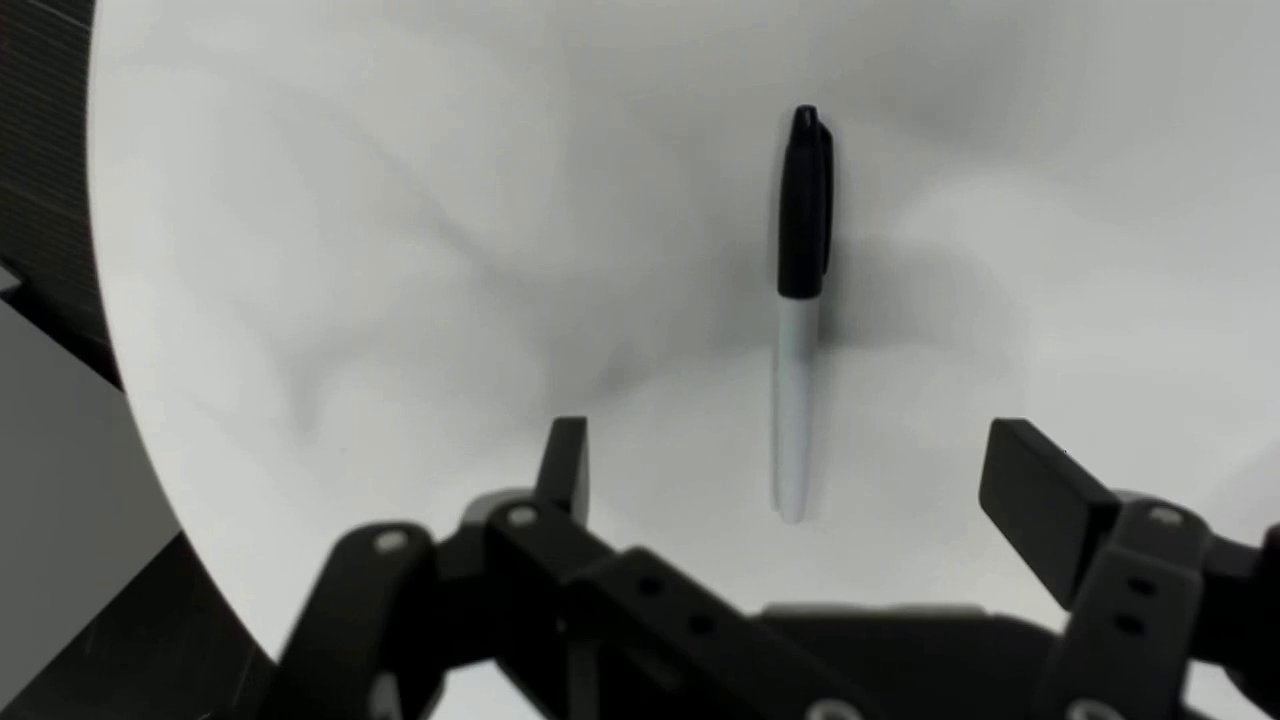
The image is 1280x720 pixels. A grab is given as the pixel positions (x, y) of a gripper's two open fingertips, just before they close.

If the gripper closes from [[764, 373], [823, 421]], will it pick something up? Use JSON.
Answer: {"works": false, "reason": "slips"}

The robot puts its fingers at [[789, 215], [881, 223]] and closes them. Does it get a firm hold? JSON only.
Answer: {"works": false, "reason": "slips"}

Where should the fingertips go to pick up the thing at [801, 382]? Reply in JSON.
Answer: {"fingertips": [[710, 350], [886, 326]]}

